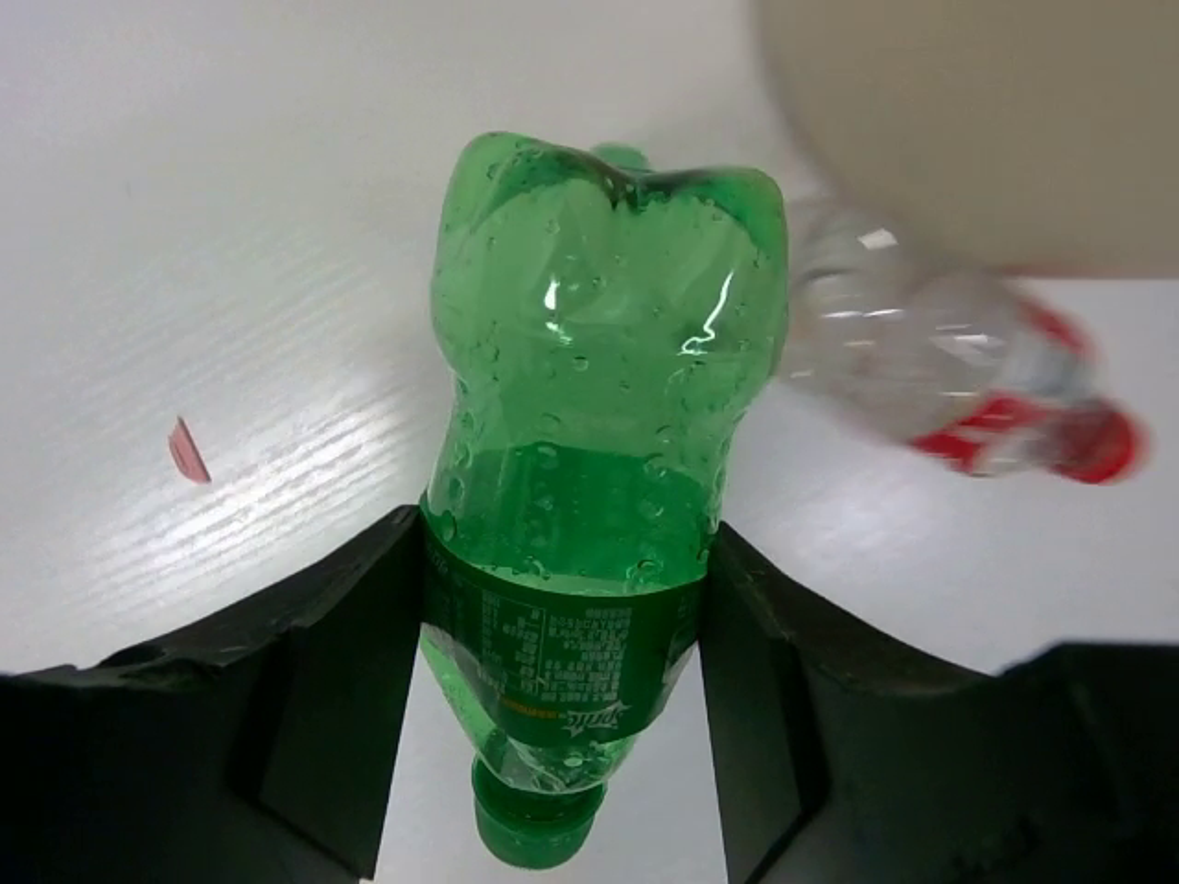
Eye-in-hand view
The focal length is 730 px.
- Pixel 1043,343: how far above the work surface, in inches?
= 2.2
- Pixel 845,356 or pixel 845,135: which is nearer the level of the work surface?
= pixel 845,135
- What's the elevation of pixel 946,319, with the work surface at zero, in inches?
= 2.2
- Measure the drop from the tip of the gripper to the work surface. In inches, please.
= 4.1
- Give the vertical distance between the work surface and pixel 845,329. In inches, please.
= 2.1
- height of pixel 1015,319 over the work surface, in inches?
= 2.2
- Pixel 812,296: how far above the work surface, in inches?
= 2.1
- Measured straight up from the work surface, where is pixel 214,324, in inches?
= 0.0
